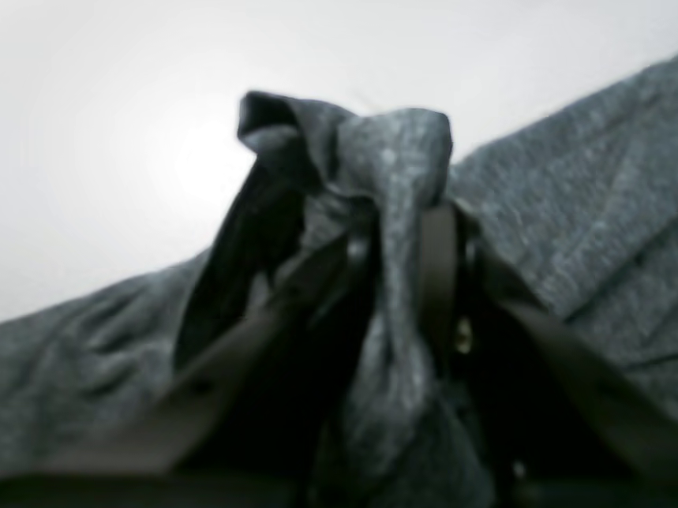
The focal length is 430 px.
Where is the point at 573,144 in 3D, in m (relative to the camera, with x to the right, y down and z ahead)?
(0.130, -0.061, 0.221)

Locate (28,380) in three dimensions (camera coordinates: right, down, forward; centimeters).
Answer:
(-12.8, 5.3, 20.0)

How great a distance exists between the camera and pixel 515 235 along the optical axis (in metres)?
0.205

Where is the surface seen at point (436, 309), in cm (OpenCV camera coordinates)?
(2.2, 1.2, 9.4)

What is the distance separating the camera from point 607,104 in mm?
223

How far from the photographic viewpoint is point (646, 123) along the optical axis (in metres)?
0.220

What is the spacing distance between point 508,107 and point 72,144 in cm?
22.3

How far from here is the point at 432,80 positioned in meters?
0.230

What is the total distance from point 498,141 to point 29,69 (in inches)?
9.51

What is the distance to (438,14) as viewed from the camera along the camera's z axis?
0.236m

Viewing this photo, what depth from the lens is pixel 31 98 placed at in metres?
0.235

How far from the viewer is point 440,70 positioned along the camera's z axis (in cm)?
23.1

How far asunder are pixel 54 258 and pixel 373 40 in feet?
0.629

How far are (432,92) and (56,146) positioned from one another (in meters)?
0.190

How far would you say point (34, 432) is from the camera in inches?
7.70

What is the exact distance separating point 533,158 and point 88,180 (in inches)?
8.86

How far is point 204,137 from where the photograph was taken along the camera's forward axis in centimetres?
22.8

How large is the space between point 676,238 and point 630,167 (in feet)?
0.155
